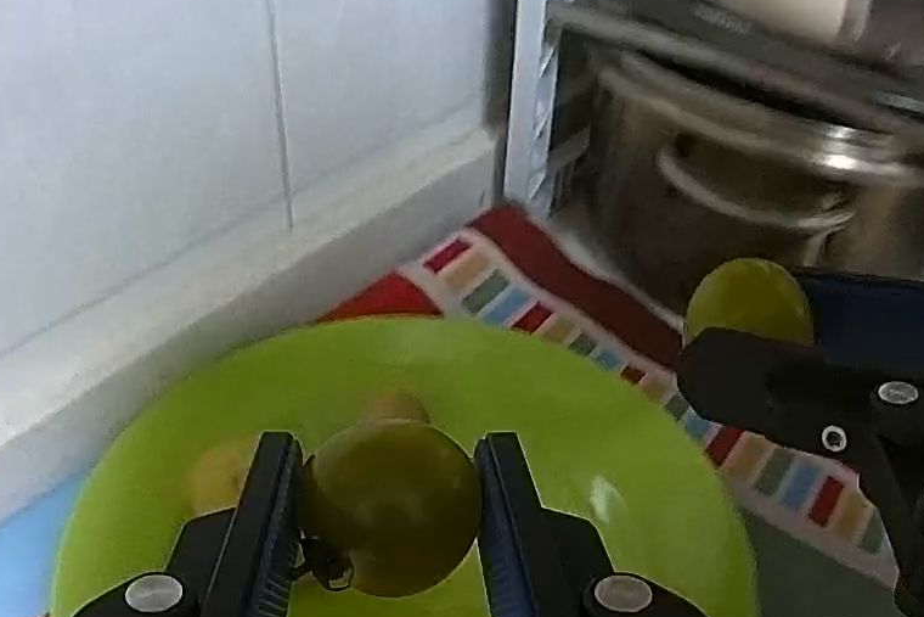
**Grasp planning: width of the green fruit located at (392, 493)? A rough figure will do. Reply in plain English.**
About 3 cm.

